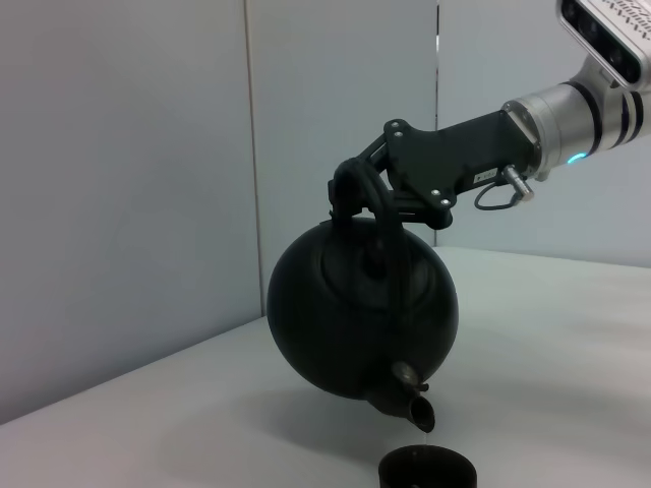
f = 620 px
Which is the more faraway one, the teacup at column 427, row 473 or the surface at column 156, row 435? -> The surface at column 156, row 435.
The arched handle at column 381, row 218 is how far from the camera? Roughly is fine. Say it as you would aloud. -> Three hundred fifty millimetres.
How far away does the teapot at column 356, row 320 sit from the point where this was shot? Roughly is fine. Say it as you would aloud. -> Three hundred fifty-six millimetres.
